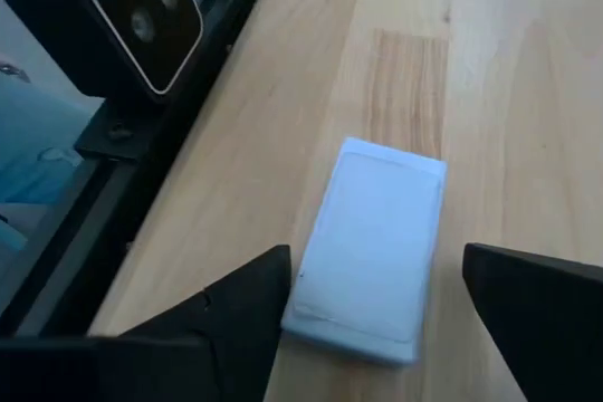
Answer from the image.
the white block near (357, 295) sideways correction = 0.8 cm left
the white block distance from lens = 9.1 cm
